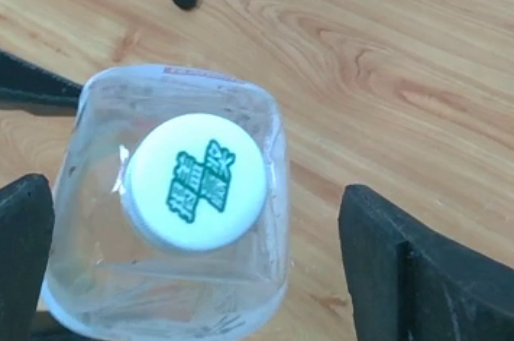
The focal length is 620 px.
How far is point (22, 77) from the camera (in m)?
0.215
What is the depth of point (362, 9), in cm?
49.1
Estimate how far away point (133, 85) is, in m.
0.180
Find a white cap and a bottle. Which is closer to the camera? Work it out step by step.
White cap: pixel (196, 171), depth: about 13.5 cm
Bottle: pixel (167, 272), depth: about 15.6 cm
Comparison: 13.5 < 15.6
Closer: white cap
